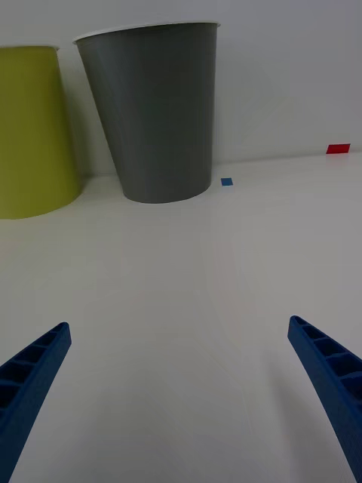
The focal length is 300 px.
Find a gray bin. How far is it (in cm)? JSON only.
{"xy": [154, 103], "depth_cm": 38.1}
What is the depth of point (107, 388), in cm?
20.4
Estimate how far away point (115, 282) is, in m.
0.30
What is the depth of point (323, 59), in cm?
51.7
